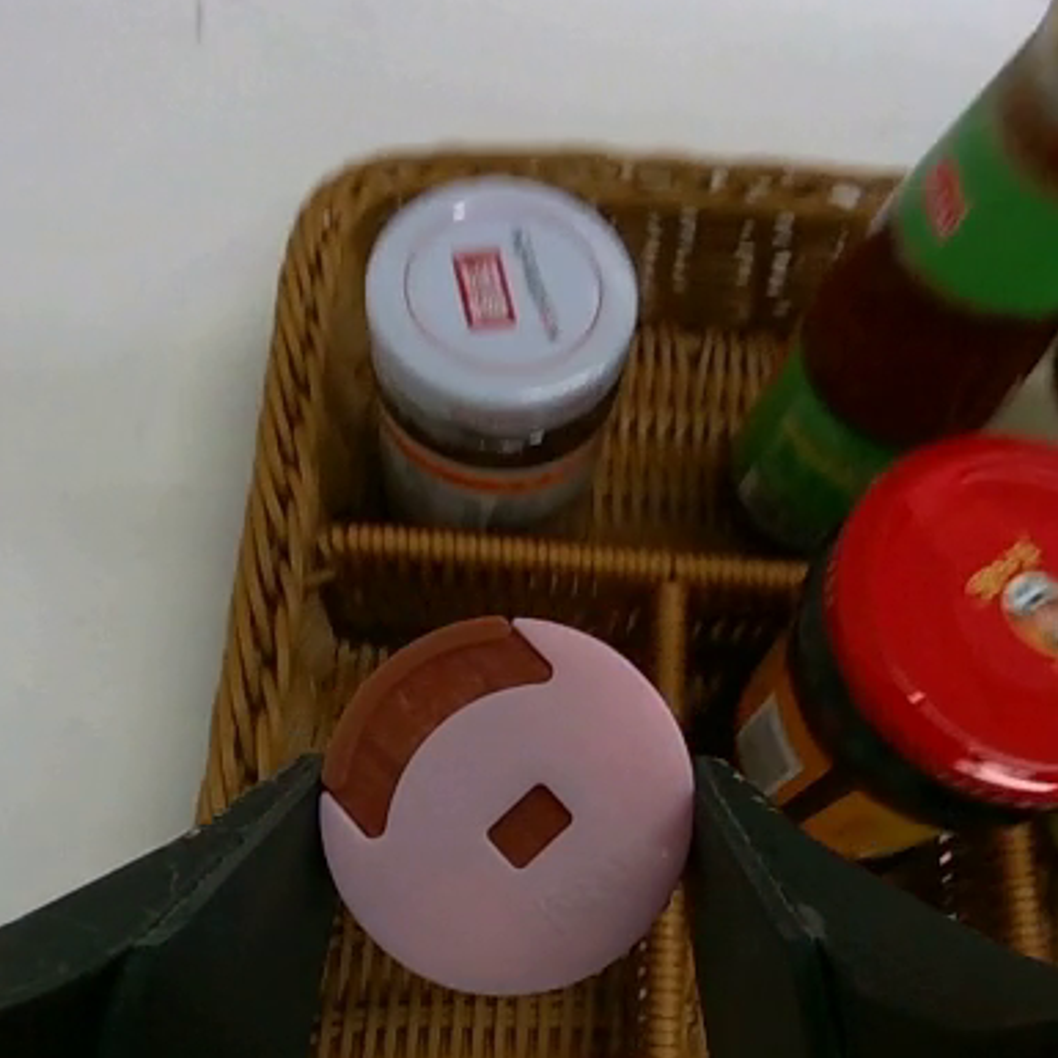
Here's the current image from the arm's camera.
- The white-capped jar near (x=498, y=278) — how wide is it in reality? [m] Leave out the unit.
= 0.057
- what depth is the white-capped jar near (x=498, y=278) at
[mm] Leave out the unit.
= 241
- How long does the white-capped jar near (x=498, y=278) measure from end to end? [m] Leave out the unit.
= 0.082
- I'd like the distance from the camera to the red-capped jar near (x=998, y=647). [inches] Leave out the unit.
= 7.0
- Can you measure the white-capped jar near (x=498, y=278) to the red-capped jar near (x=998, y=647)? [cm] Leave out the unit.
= 13.6
